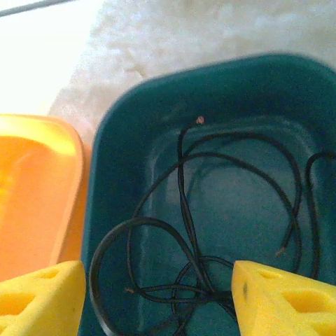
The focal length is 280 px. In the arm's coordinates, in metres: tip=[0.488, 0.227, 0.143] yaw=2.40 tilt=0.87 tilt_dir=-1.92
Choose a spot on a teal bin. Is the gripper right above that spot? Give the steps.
Teal bin: pixel (227, 70)
Going straight down, the gripper lands at: (227, 269)
Gap right in the picture ≈ 0.022 m
Gap up in the picture ≈ 0.121 m
Picture right, in the arm's axes = (cos(yaw), sin(yaw)) = (cos(2.40), sin(2.40)) = (-0.737, 0.675)
Picture up, in the arm's axes = (-sin(yaw), cos(yaw)) = (-0.675, -0.737)
Move = gap right × picture right + gap up × picture up = 0.022 × (-0.737, 0.675) + 0.121 × (-0.675, -0.737) = (-0.098, -0.074) m
Goal = tip + move = (0.488, 0.227) + (-0.098, -0.074) = (0.390, 0.153) m
Length of the move = √((-0.098)² + (-0.074)²) = 0.123 m
Lined up (within 0.02 m)? 0.123 ≥ 0.02, so no
